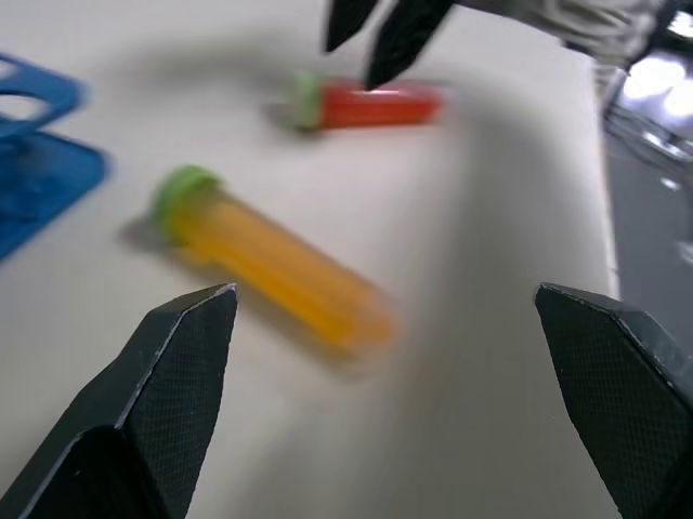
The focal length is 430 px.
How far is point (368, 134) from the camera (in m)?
0.278
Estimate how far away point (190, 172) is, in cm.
18.1
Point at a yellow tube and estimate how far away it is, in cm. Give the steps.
Pixel: (218, 229)
Opposite edges: (258, 291), (296, 237)
Size in the image = sqrt((296 - 258)**2 + (291 - 237)**2) = 66 px
True size ~ 2.8 cm
Depth = focal length * true size / size in the image = 430 * 2.8 / 66 = 18.2 cm
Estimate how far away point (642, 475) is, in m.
0.063
